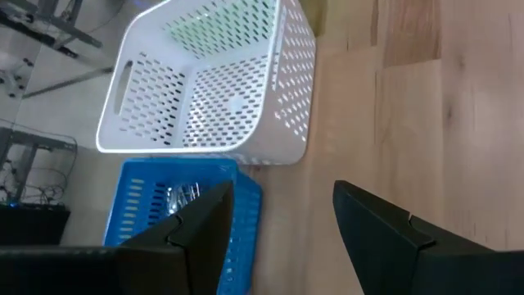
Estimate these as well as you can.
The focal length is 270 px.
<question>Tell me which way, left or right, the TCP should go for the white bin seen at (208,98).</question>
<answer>Left.</answer>
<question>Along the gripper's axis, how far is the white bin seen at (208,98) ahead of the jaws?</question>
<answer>21.2 cm.</answer>
